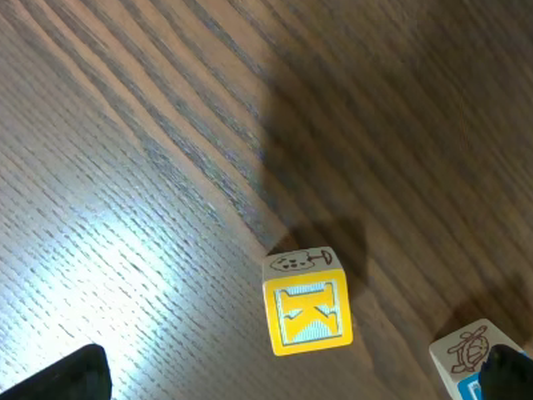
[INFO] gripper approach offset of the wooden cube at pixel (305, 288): 5.7 centimetres
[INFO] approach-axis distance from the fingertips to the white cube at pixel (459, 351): 6.9 centimetres
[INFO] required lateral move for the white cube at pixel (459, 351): right
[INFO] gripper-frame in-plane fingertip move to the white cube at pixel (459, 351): 7.1 centimetres to the right / 5.9 centimetres down
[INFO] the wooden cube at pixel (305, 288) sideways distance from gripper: 0.6 centimetres to the right
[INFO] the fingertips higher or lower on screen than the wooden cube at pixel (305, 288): lower
